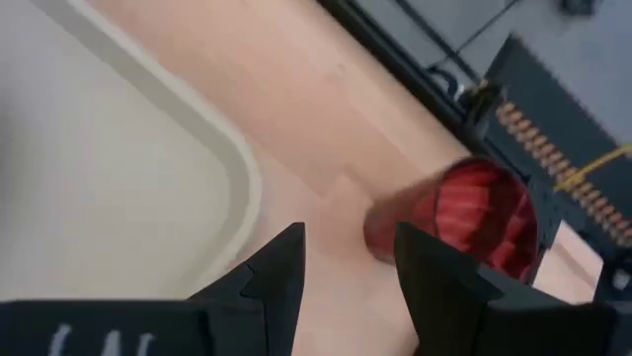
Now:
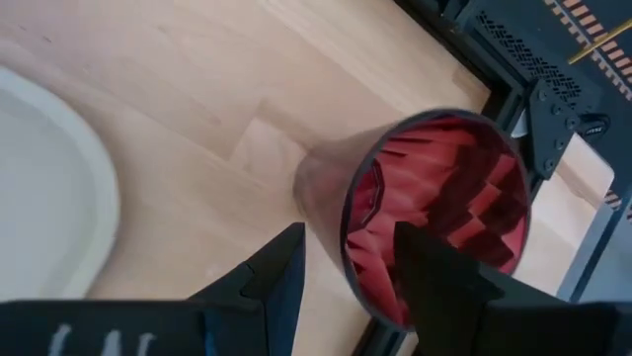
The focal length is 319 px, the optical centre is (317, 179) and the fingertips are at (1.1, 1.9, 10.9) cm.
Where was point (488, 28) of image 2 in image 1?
[496, 138]
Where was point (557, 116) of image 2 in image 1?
[548, 202]
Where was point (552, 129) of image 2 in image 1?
[547, 211]
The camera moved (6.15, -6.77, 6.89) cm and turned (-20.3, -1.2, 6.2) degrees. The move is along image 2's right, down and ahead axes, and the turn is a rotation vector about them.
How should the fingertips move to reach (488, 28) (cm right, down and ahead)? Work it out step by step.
In image 1: (496, 138)
Lens distortion: small
With the camera's turn undone = (496, 138) rotated by (20.3, 1.2, -6.2) degrees = (517, -13)
Parallax in y = -13 - 28 = -41 px
Pixels from centre = -13 - 179 = -192 px
Depth = (focal length × move down - pixels from centre × move ahead) / parallax = (319 × (-6.77) - (-192) × 6.89) / (-41) = (-2159.63 - (-1322.88)) / (-41) = -836.75 / (-41) = 20.4 cm
Right of the camera = (x - centre x) × depth / focal length = (488 - 317) × 20.4 / 319 = 10.9 cm
Down from the camera = (y - centre y) × depth / focal length = (28 - 179) × 20.4 / 319 = -9.7 cm
From the fingertips = (right, down, depth) - fingertips = (10.9, -9.7, 20.4) - (1.1, 1.9, 10.9) = (9.8, -11.6, 9.5) cm
Would closing now pinch that exact spot? no
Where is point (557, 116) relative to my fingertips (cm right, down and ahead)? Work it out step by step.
In image 1: (548, 202)
Lens distortion: small
With the camera's turn undone = (548, 202) rotated by (20.3, 1.2, -6.2) degrees = (566, 58)
Parallax in y = 58 - 116 = -58 px
Pixels from centre = 58 - 179 = -121 px
Depth = (focal length × move down - pixels from centre × move ahead) / parallax = (319 × (-6.77) - (-121) × 6.89) / (-58) = (-2159.63 - (-833.69)) / (-58) = -1325.94 / (-58) = 22.9 cm
Right of the camera ≈ 17.5 cm
Down from the camera ≈ -4.6 cm
From the fingertips = (right, down, depth) - fingertips = (17.5, -4.6, 22.9) - (1.1, 1.9, 10.9) = (16.4, -6.5, 12.0) cm
Would closing now pinch that exact spot? no
